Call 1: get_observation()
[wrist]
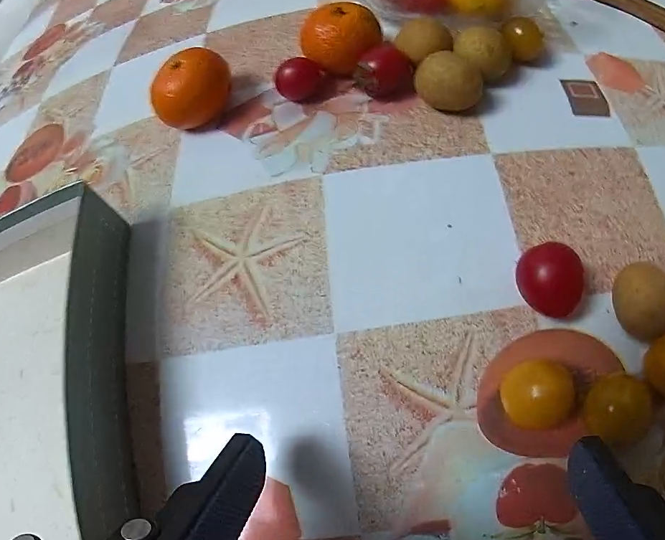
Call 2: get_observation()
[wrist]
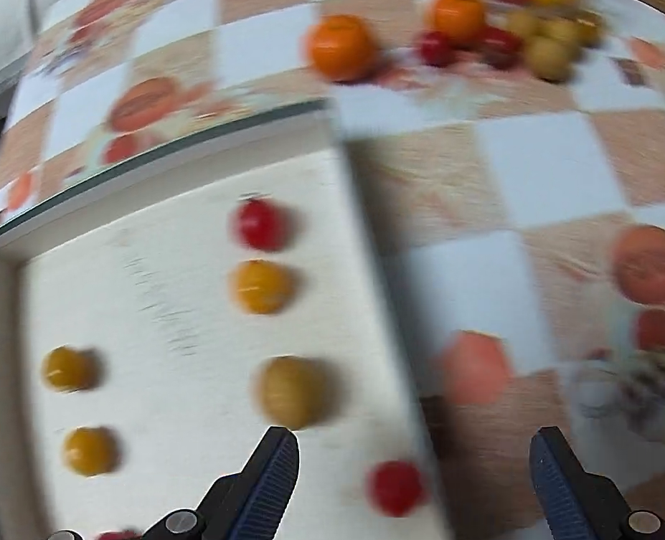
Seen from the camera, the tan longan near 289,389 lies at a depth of 15.2 centimetres.
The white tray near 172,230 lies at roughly 20.9 centimetres from the camera.
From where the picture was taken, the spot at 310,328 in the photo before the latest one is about 14.5 centimetres away.
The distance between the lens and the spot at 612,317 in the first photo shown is 12.7 centimetres.
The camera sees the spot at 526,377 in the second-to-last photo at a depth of 11.0 centimetres.
